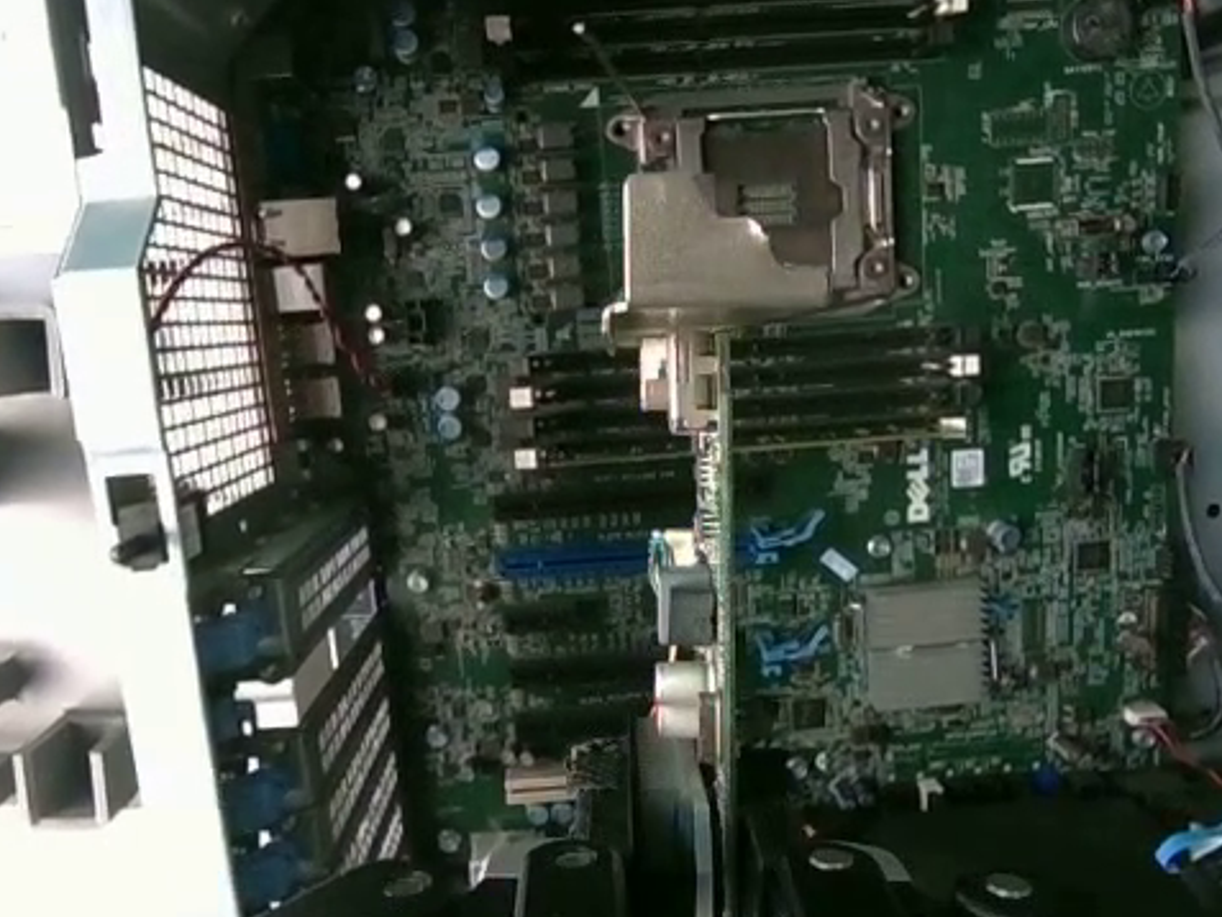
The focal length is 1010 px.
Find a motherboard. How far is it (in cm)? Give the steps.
Position in the image: (926, 449)
Edges: (295, 405), (1172, 349)
Span in pixels = √((1172 − 295)² + (405 − 349)²) = 879 px
Physical span ≈ 30.1 cm
Depth = focal length × physical span ÷ span in pixels = 1010 × 30.1 ÷ 879 = 34.6 cm
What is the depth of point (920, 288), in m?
0.345
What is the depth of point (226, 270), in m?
0.285
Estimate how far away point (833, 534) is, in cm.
36.0
